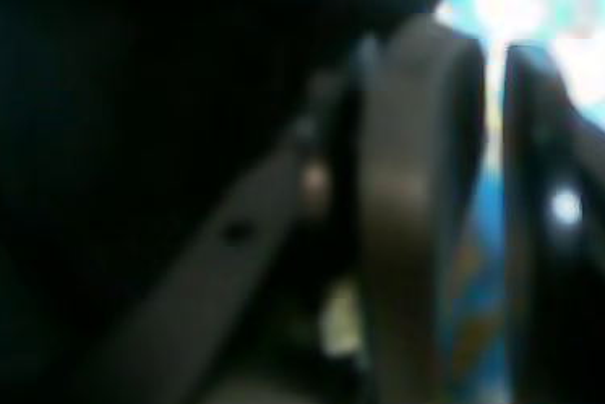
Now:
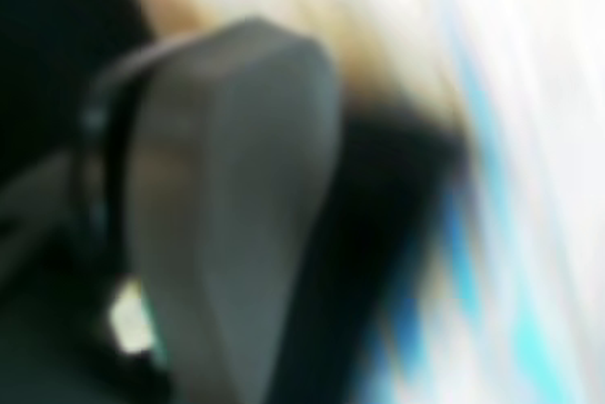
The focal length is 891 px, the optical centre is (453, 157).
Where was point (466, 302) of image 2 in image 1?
out of view
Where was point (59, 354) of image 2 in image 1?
on the gripper
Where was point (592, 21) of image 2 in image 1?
out of view
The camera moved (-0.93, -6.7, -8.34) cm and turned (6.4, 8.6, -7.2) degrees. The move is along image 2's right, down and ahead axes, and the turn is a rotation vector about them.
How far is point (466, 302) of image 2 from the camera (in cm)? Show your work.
Match in image 1: out of view, so can't triangulate
Depth ≈ 24.5 cm
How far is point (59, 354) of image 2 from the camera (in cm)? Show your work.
Match in image 1: it moves with the camera, so can't triangulate
Depth ≈ 8.1 cm
